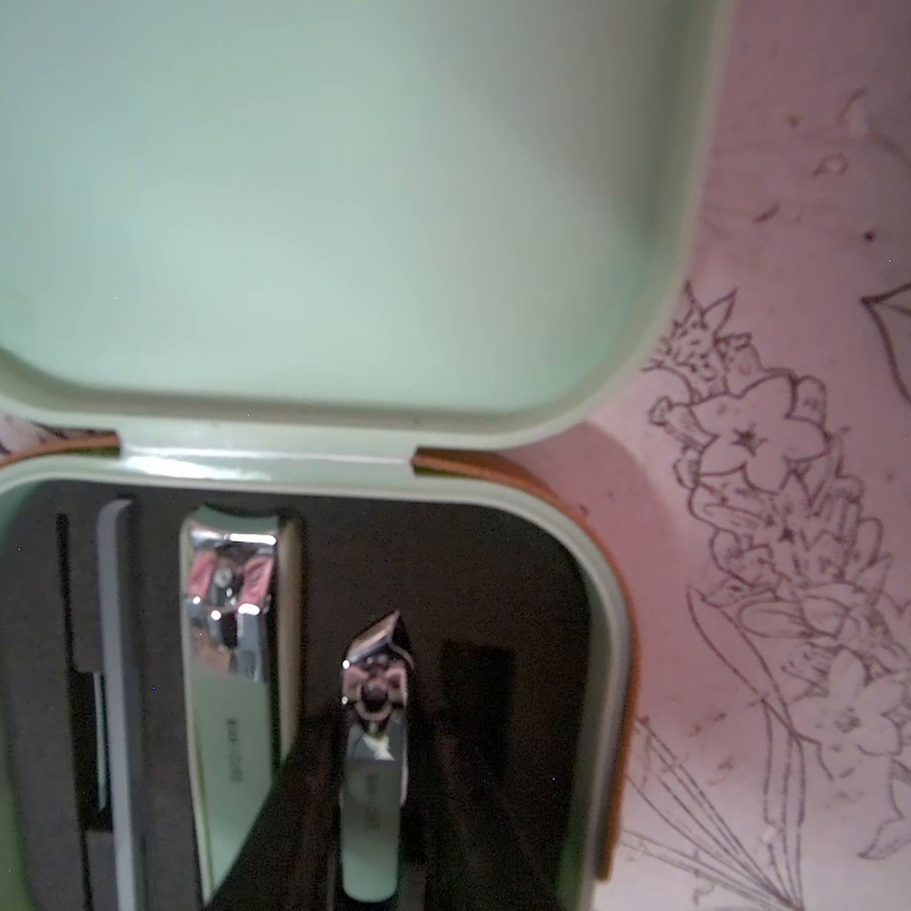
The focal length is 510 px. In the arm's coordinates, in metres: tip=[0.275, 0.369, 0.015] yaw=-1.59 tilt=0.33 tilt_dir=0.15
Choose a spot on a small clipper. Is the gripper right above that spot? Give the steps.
Small clipper: pixel (238, 552)
Where the gripper would land: (385, 736)
Gap right in the image ≈ -0.023 m
Gap up in the image ≈ 0.036 m
Image right, in the arm's axes = (cos(yaw), sin(yaw)) = (cos(-1.59), sin(-1.59)) = (-0.019, -1.000)
Image up, in the arm's axes = (-sin(yaw), cos(yaw)) = (1.000, -0.019)
Move = gap right * image right + gap up * image up = -0.023 * (-0.019, -1.000) + 0.036 * (1.000, -0.019) = (0.036, 0.022) m
Goal = tip + move = (0.275, 0.369) + (0.036, 0.022) = (0.311, 0.391) m
Length of the move = sqrt(0.036^2 + 0.022^2) = 0.042 m
Lined up (within 0.02 m)? 0.042 >= 0.02, so no
